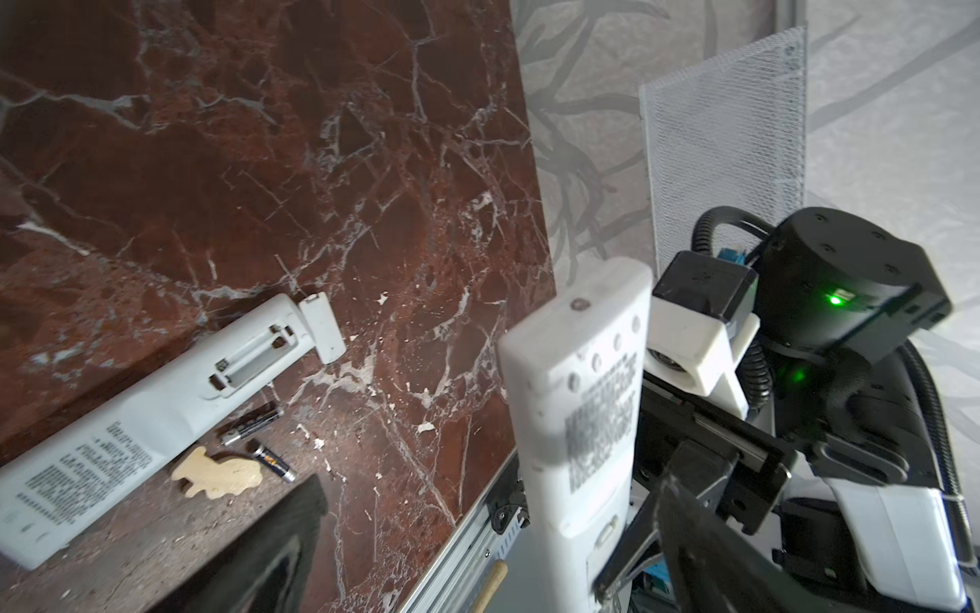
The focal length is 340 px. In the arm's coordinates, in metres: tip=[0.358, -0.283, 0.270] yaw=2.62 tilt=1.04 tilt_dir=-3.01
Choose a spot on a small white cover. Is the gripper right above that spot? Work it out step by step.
Small white cover: pixel (319, 323)
Where the gripper would land: (203, 405)
Error right in the picture ≈ 0.082 m
Error up in the picture ≈ 0.053 m
Picture right, in the arm's axes = (cos(yaw), sin(yaw)) = (cos(2.62), sin(2.62)) = (-0.867, 0.498)
Picture up, in the arm's axes = (-sin(yaw), cos(yaw)) = (-0.498, -0.867)
Move = error right × picture right + error up × picture up = 0.082 × (-0.867, 0.498) + 0.053 × (-0.498, -0.867) = (-0.097, -0.005) m
Goal = tip + move = (0.358, -0.283) + (-0.097, -0.005) = (0.261, -0.288) m
Distance to move = √((-0.097)² + (-0.005)²) = 0.097 m
Lined up (within 0.02 m)? 0.097 ≥ 0.02, so no
